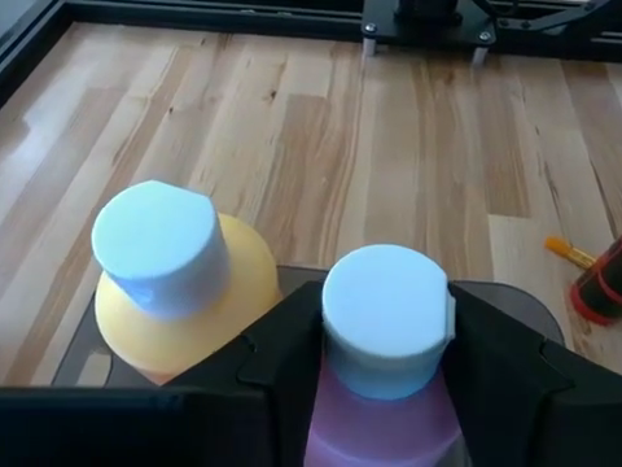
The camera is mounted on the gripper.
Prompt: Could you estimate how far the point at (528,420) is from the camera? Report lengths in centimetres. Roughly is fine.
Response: 6cm

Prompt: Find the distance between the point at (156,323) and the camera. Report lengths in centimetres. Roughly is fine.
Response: 11cm

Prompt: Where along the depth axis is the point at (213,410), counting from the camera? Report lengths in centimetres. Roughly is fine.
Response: 4cm

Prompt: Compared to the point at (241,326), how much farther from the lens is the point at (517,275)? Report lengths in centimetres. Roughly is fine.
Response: 16cm

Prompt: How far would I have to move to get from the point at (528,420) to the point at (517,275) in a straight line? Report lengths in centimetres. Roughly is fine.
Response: 23cm

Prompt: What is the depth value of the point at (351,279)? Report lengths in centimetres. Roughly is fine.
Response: 9cm

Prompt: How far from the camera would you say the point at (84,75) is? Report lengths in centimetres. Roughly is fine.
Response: 40cm

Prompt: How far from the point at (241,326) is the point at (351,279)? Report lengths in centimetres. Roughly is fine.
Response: 3cm

